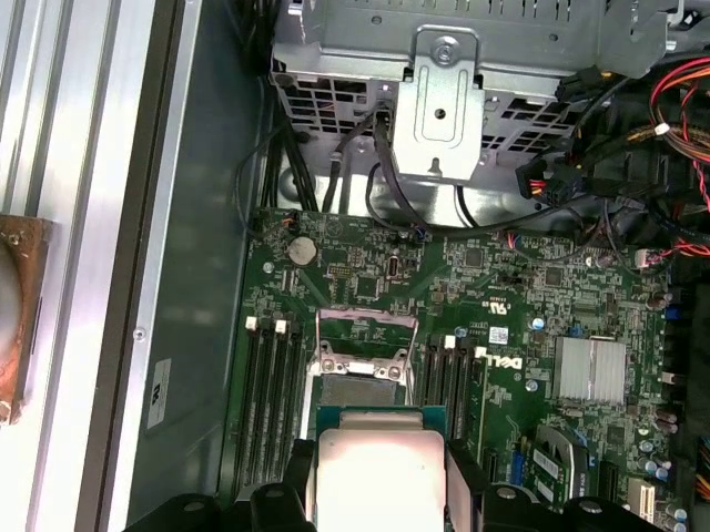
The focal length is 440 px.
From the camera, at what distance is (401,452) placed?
144mm

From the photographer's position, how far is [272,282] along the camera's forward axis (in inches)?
12.50

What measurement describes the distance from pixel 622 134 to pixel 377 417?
20.4 cm

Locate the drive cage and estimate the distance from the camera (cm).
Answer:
[444, 100], 24.1 cm

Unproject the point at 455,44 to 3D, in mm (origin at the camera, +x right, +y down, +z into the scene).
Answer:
(56, -127, 243)

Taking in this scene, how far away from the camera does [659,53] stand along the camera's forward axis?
19.1 centimetres

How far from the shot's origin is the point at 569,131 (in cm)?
28.1

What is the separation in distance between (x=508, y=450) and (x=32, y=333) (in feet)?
1.200

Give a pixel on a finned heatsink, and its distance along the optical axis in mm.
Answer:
(590,369), 298 mm

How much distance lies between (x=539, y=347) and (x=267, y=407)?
0.645 feet

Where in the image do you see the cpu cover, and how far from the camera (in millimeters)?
(366,317), 313 millimeters

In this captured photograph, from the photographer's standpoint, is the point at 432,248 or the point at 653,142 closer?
the point at 653,142

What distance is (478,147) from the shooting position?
0.239 meters

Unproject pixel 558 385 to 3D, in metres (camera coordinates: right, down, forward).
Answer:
(0.139, 0.078, 0.299)

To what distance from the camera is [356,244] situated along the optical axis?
319 mm

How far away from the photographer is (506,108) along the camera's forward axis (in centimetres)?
26.1

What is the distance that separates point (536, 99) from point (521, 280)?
12.5 centimetres

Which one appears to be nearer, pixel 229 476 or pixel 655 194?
pixel 655 194

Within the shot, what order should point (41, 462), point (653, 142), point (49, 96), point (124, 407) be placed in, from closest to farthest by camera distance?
point (124, 407) < point (653, 142) < point (41, 462) < point (49, 96)

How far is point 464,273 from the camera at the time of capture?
0.316 m
